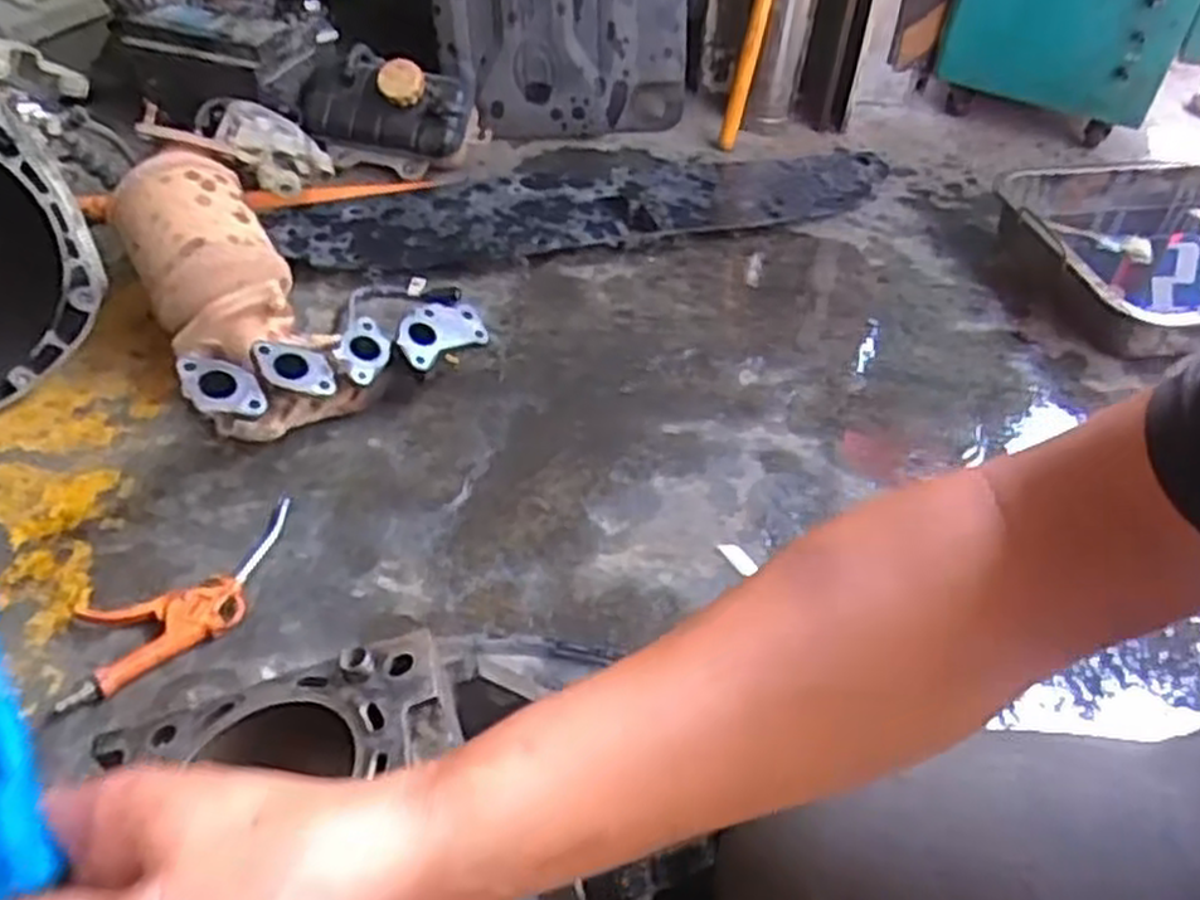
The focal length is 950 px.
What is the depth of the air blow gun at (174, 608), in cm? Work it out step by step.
Endpoints: (48, 721), (289, 500)
Actual size ≈ 28.1 cm
Apparent size = √((289 - 48)² + (721 - 500)²) = 327 px
Distance = focal length · actual size / apparent size = 950 · 28.1 / 327 = 81.6 cm
